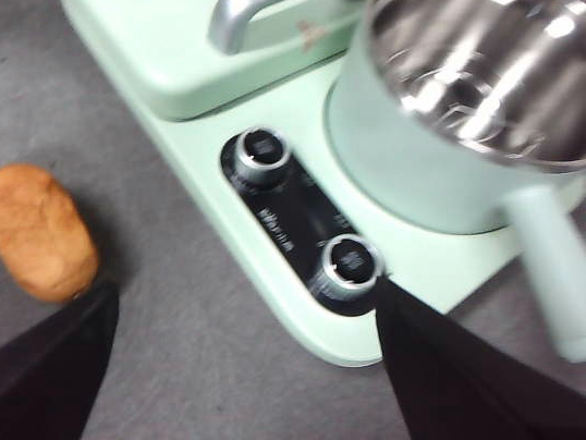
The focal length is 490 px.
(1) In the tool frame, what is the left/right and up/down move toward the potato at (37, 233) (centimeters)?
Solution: 12.1 cm left / 6.1 cm down.
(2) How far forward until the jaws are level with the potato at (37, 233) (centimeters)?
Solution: Approximately 14.9 cm.
